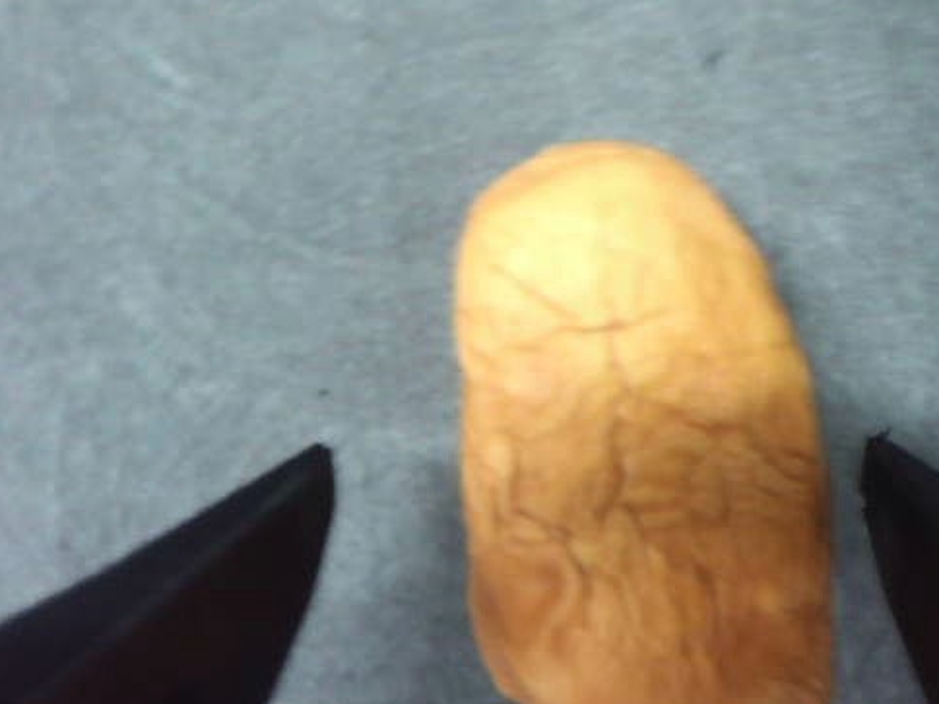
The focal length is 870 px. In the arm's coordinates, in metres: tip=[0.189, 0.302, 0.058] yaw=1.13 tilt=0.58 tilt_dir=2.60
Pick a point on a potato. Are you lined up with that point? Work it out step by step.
Potato: pixel (645, 466)
Spot straight below the gripper: (604, 470)
Error right in the picture ~ 0.005 m
Error up in the picture ~ 0.001 m
Picture right, in the arm's axes = (cos(yaw), sin(yaw)) = (cos(1.13), sin(1.13)) = (0.427, 0.904)
Picture up, in the arm's axes = (-sin(yaw), cos(yaw)) = (-0.904, 0.427)
Move = error right * picture right + error up * picture up = 0.005 * (0.427, 0.904) + 0.001 * (-0.904, 0.427) = (0.001, 0.005) m
New position = tip + move = (0.189, 0.302) + (0.001, 0.005) = (0.190, 0.307) m
Length of the move = sqrt(0.001**2 + 0.005**2) = 0.005 m
Lined up (within 0.02 m)? 0.005 < 0.02, so yes
